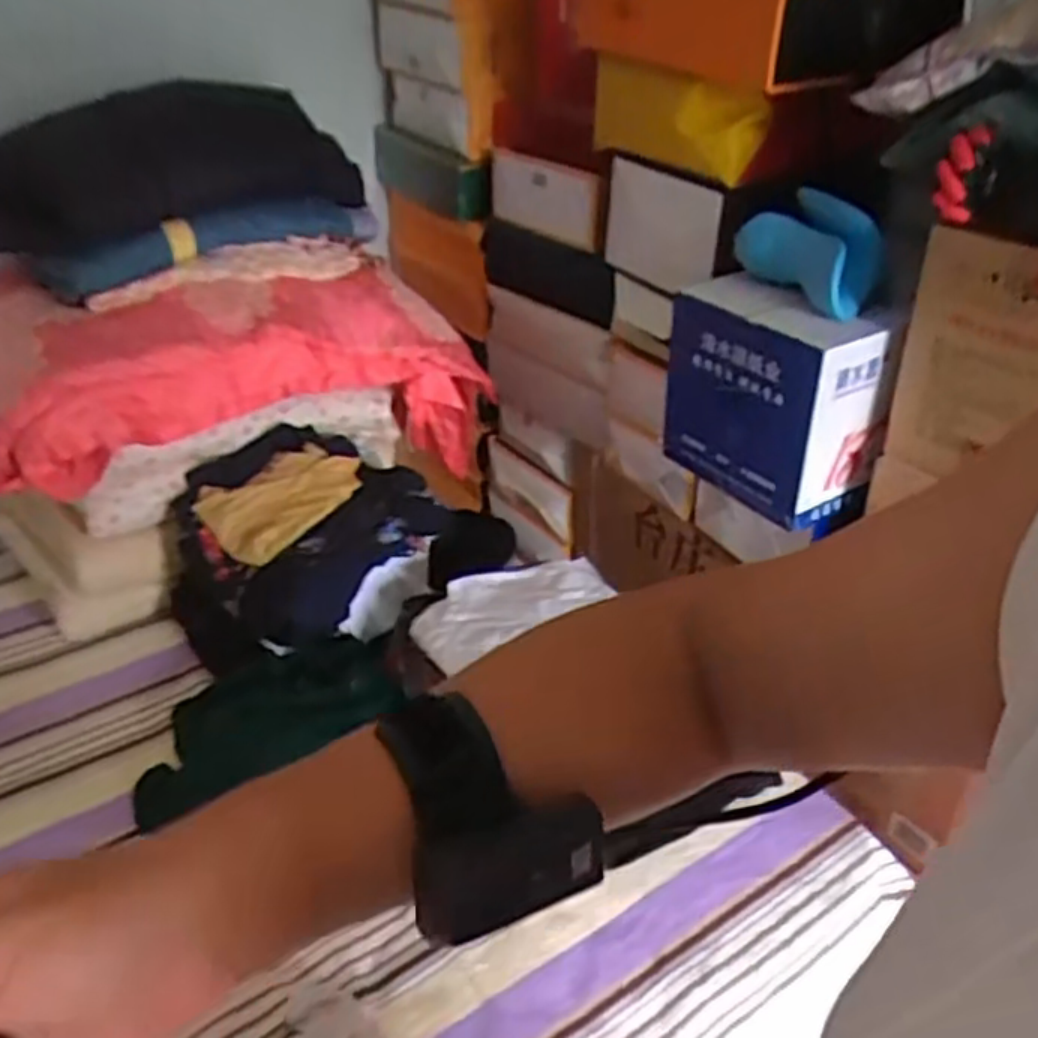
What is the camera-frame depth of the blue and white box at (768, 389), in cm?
123.3
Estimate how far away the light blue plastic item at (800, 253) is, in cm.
120.3
